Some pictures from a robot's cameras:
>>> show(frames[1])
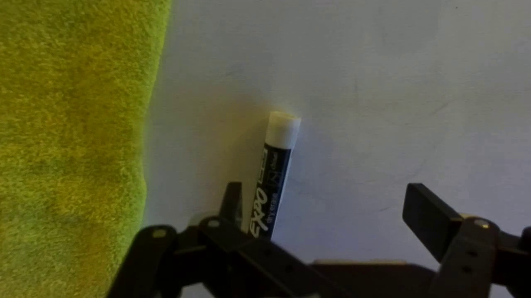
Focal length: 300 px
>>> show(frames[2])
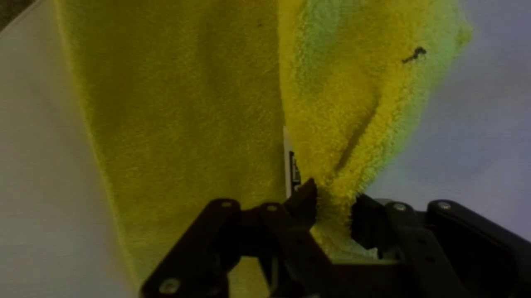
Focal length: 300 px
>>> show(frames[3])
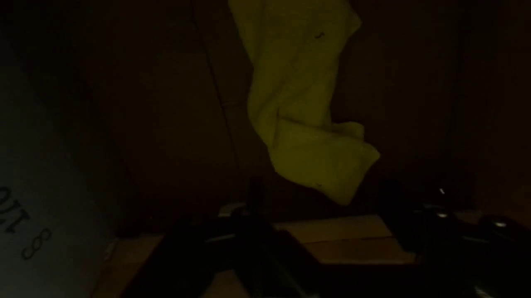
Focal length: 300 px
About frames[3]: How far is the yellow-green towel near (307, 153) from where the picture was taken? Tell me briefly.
14.7 inches or so.
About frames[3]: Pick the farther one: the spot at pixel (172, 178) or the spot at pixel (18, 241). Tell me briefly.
Probably the spot at pixel (172, 178).
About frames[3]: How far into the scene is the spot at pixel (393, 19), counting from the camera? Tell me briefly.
Around 13.1 inches.
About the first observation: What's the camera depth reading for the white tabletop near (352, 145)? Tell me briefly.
Roughly 7.5 inches.
